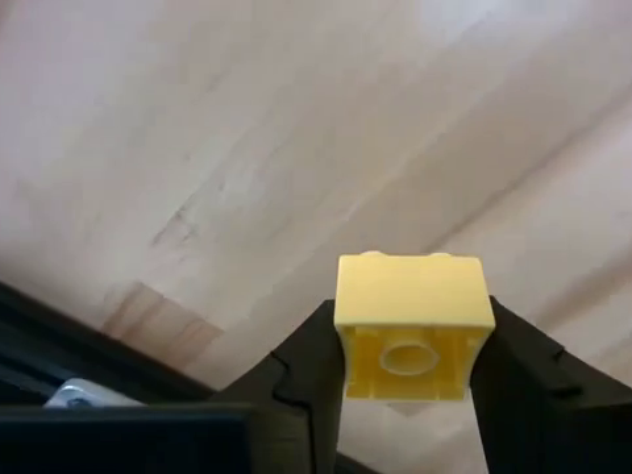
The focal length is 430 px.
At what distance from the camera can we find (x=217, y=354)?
192 mm

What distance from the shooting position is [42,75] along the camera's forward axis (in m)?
0.133

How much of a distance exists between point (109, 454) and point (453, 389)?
0.074 meters

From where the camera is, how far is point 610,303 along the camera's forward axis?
16.6 cm

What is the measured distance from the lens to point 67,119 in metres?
0.139

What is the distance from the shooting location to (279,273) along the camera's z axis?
0.545 feet

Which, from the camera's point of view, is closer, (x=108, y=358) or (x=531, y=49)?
(x=531, y=49)

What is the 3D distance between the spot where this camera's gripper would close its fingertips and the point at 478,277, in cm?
2.7

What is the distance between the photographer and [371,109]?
0.430 feet

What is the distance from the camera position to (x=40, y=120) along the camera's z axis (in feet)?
0.460

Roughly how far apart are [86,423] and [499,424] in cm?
6.7

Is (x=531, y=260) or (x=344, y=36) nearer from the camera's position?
(x=344, y=36)

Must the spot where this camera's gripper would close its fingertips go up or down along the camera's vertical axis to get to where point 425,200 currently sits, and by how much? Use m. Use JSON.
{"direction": "up", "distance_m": 0.033}

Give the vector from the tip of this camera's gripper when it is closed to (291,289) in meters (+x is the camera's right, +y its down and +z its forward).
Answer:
(-0.031, 0.000, 0.063)

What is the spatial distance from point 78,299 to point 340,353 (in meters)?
0.134

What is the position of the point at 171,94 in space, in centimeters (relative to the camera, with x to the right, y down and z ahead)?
(-4.3, -4.3, 13.3)

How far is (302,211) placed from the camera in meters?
0.151

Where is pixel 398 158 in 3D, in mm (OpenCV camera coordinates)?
(27, -26, 139)

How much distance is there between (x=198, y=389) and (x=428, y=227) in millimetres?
128

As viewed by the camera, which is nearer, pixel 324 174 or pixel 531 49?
pixel 531 49

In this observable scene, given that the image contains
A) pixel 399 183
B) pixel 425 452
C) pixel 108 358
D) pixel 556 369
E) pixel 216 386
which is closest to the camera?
pixel 556 369

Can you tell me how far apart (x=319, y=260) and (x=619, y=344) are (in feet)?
0.465

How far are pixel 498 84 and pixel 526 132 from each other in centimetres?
1.9

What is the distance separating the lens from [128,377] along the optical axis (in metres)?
0.181

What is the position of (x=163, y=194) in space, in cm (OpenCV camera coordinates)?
(-5.1, -1.5, 15.1)

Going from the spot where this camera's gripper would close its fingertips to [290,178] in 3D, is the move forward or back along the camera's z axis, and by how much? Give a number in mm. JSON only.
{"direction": "forward", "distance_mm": 38}

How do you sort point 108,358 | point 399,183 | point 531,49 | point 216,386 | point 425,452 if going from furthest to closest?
point 425,452
point 216,386
point 108,358
point 399,183
point 531,49
